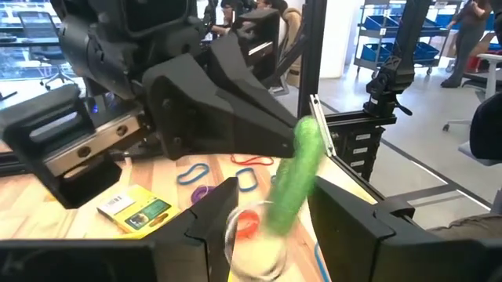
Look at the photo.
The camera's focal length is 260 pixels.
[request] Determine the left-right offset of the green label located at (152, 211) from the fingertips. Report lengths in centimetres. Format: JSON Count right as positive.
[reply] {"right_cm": -16.6}
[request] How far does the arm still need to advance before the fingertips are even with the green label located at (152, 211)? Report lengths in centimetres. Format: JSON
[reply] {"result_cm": 23.5}
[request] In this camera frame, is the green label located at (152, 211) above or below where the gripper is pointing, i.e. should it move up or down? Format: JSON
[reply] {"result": "down"}
